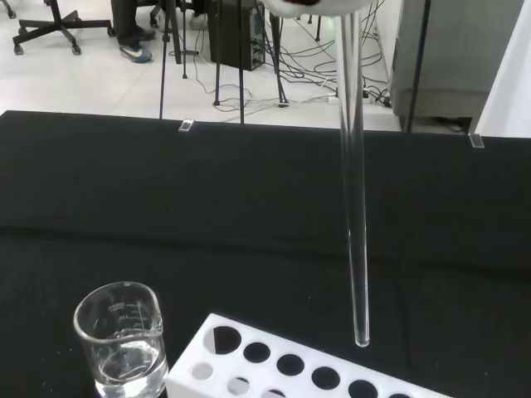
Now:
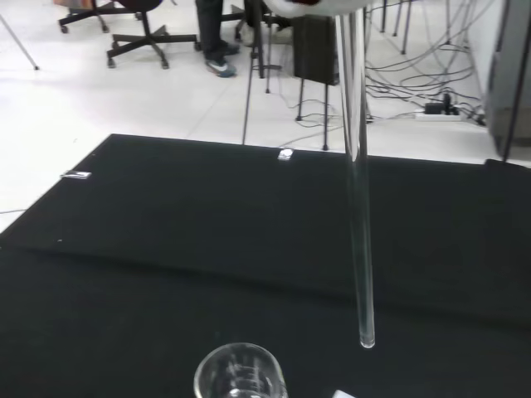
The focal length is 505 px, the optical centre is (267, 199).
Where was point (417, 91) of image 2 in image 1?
[330, 76]
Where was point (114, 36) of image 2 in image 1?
[21, 22]
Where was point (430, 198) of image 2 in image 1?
[317, 160]
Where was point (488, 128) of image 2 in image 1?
[393, 109]
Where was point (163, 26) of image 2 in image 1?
[75, 12]
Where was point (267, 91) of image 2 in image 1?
[184, 76]
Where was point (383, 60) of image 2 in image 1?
[298, 45]
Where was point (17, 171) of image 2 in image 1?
out of view
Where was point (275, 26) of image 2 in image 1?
[191, 12]
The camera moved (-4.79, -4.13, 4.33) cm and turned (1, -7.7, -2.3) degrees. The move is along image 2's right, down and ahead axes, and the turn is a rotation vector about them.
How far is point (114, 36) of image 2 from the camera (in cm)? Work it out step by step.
Match in image 1: (21, 22)
Lens distortion: small
Without the rotation = (21, 22) rotated by (-1, 7.7, 2.3) degrees = (108, 33)
Shift in x = 108 - 114 = -6 px, too small to triangulate
Estimated depth: about 341.2 cm
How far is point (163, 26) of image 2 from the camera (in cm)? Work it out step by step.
Match in image 1: (75, 12)
Lens distortion: small
Without the rotation = (75, 12) rotated by (-1, 7.7, 2.3) degrees = (157, 23)
Shift in x = 157 - 163 = -6 px, too small to triangulate
Estimated depth: about 354.6 cm
